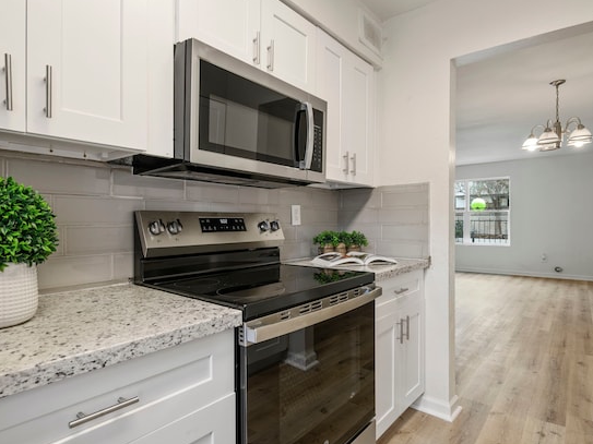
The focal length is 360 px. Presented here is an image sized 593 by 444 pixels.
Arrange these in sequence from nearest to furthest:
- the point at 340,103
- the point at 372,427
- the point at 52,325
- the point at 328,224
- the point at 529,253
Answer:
the point at 52,325 → the point at 372,427 → the point at 340,103 → the point at 328,224 → the point at 529,253

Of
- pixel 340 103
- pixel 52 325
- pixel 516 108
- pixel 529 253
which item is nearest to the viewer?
pixel 52 325

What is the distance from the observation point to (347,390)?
1390 millimetres

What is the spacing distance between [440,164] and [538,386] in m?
1.69

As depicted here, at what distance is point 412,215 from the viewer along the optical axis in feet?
7.18

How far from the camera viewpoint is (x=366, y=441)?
4.94 ft

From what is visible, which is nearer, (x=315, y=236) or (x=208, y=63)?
(x=208, y=63)

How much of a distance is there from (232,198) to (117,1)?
904 mm

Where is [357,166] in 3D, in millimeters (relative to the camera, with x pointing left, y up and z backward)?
(-362, 329, -2112)

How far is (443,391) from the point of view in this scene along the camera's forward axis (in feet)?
6.74

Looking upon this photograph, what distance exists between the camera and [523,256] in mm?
7222

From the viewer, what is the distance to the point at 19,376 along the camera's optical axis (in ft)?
1.94

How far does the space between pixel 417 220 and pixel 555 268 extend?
644 cm

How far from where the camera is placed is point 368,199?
2.38 metres

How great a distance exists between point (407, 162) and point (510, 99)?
2.52 meters

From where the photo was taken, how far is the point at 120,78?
3.52 feet

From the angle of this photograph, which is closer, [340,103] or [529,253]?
[340,103]

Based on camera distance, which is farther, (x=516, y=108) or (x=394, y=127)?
(x=516, y=108)

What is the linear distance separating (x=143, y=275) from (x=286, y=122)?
2.71 feet

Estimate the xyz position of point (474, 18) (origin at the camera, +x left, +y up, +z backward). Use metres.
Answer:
(-1.00, 1.15, -2.01)

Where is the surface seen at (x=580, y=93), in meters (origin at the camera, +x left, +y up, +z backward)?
(-2.91, 1.32, -3.62)

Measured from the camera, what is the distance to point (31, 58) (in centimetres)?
90

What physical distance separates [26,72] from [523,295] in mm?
6259
